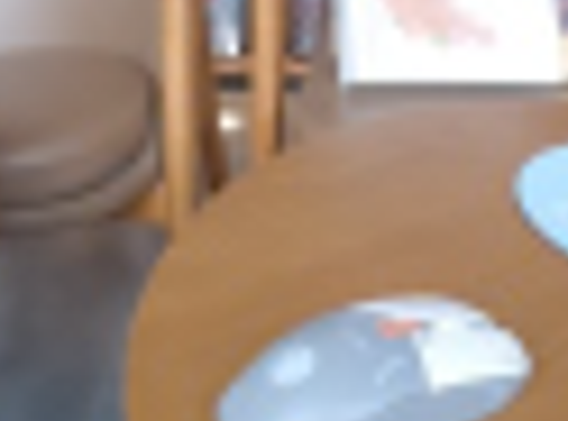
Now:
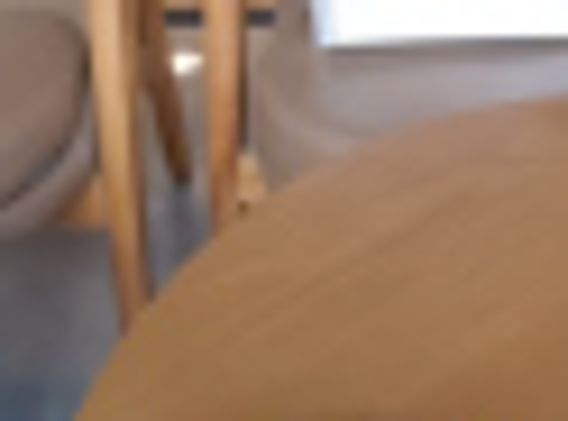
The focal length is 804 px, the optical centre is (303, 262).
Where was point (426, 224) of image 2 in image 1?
[396, 162]
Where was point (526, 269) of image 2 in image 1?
[458, 185]
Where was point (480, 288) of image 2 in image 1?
[427, 192]
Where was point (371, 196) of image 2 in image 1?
[362, 148]
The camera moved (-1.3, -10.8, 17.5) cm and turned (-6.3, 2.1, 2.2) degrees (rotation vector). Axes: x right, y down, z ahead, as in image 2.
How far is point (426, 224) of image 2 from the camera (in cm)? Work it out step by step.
Match in image 1: (396, 162)
Lens distortion: small
With the camera's turn undone = (396, 162) rotated by (6.3, -2.1, -2.2) degrees = (362, 68)
Shift in y = 68 − 224 = -156 px
Pixels from centre = 68 − 262 = -194 px
Depth = (focal length × move down − pixels from centre × move ahead) ÷ shift = (804 × (-10.8) − (-194) × 17.5) ÷ (-156) = (-8683.2 − (-3395)) ÷ (-156) = -5288.2 ÷ (-156) = 33.9 cm
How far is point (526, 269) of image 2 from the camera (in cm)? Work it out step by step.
Match in image 1: (458, 185)
Lens distortion: too large to triangulate
Depth ≈ 31.3 cm
